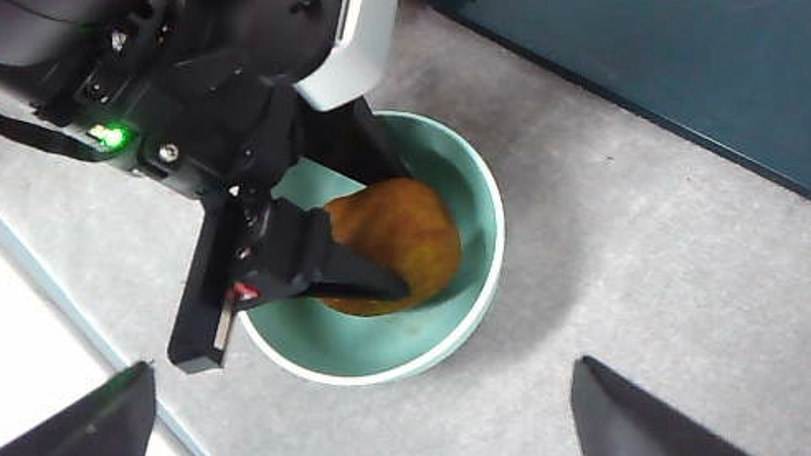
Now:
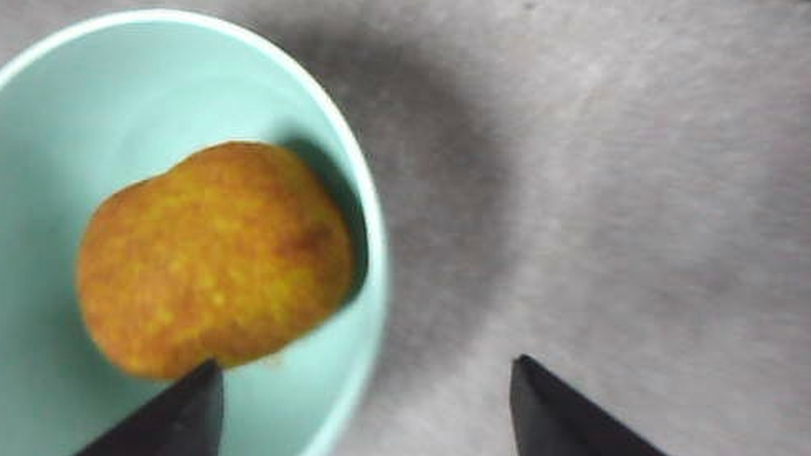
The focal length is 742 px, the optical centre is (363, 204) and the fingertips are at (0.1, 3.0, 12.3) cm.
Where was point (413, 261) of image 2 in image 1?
[510, 290]
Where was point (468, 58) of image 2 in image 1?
[567, 180]
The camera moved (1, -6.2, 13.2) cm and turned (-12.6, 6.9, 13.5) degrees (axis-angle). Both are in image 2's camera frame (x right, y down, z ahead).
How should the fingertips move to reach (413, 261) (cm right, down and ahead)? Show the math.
Same point in image 1: (510, 290)
Lens distortion: small
Without the rotation = (510, 290) rotated by (12.6, -6.9, -13.5) degrees = (416, 102)
Parallax in y = 102 - 261 = -159 px
Pixels from centre = 102 - 204 = -102 px
Depth = (focal length · move down - pixels from centre · move ahead) / parallax = (742 · (-6.2) - (-102) · 13.2) / (-159) = (-4600.4 - (-1346.4)) / (-159) = -3254 / (-159) = 20.5 cm
Right of the camera = (x - centre x) · depth / focal length = (413 - 363) · 20.5 / 742 = 1.4 cm
Down from the camera = (y - centre y) · depth / focal length = (261 - 204) · 20.5 / 742 = 1.6 cm
Offset = (right, down, depth) - fingertips = (1.4, 1.6, 20.5) - (0.1, 3.0, 12.3) = (1.3, -1.4, 8.2) cm
Would closing now pinch that exact spot? no
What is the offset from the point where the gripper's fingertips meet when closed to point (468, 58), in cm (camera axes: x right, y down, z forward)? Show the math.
Same point in image 1: (567, 180)
Lens distortion: small
Without the rotation = (567, 180) rotated by (12.6, -6.9, -13.5) degrees = (449, -21)
Parallax in y = -21 - 58 = -79 px
Pixels from centre = -21 - 204 = -225 px
Depth = (focal length · move down - pixels from centre · move ahead) / parallax = (742 · (-6.2) - (-225) · 13.2) / (-79) = (-4600.4 - (-2970)) / (-79) = -1630.4 / (-79) = 20.6 cm
Right of the camera = (x - centre x) · depth / focal length = (468 - 363) · 20.6 / 742 = 2.9 cm
Down from the camera = (y - centre y) · depth / focal length = (58 - 204) · 20.6 / 742 = -4.1 cm
Offset = (right, down, depth) - fingertips = (2.9, -4.1, 20.6) - (0.1, 3.0, 12.3) = (2.8, -7.1, 8.3) cm
Would closing now pinch that exact spot? no
